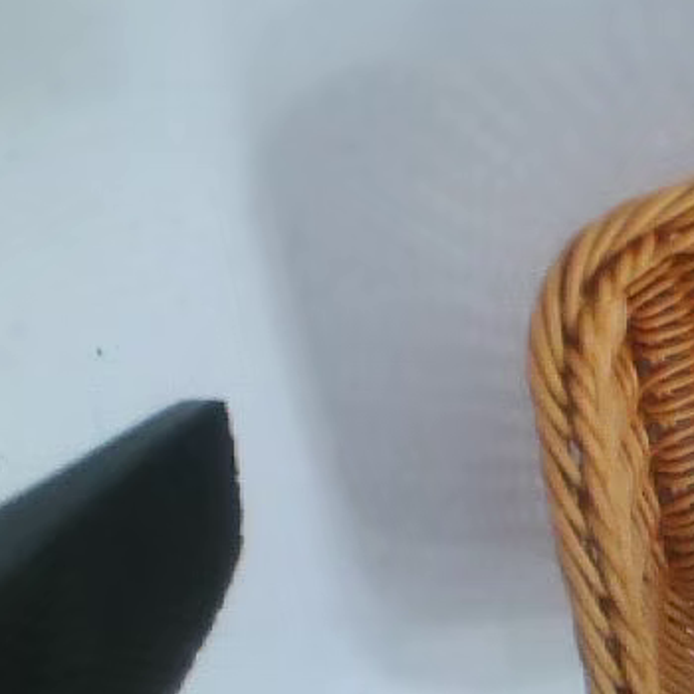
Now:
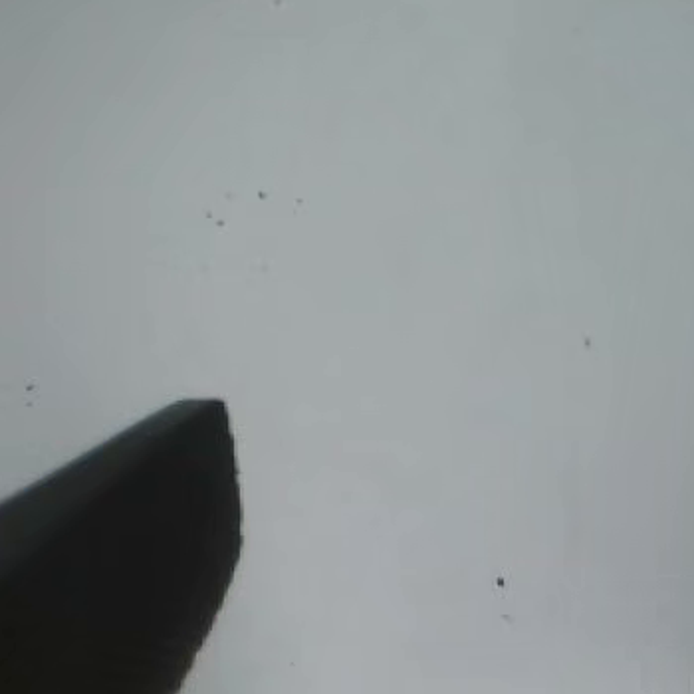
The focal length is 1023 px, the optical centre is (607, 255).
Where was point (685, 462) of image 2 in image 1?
hidden
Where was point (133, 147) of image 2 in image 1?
out of view
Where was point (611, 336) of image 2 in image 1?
[98, 335]
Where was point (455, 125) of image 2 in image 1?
out of view
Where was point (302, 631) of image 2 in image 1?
out of view
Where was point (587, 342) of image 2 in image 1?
[73, 347]
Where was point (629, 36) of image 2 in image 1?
[5, 9]
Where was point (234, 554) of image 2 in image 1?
on the gripper
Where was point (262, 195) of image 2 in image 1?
out of view
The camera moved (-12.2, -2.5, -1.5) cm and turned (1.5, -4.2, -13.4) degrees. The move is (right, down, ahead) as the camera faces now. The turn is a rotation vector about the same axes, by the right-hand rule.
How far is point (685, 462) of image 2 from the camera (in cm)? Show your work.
Match in image 1: hidden, so can't triangulate
Depth by eye ≈ 31.7 cm
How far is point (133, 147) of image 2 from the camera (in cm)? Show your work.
Match in image 1: out of view, so can't triangulate
Depth by eye ≈ 28.2 cm
